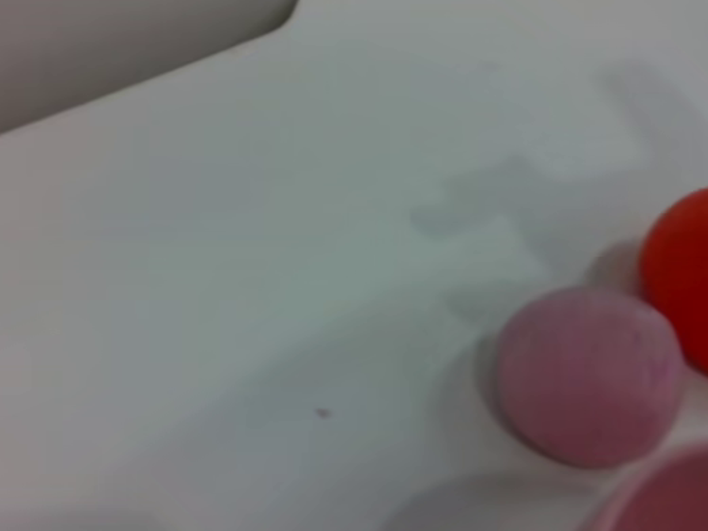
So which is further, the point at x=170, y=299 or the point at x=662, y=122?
The point at x=662, y=122
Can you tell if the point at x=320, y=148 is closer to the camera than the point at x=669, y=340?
No
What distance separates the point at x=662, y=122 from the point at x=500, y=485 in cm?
25.2 centimetres
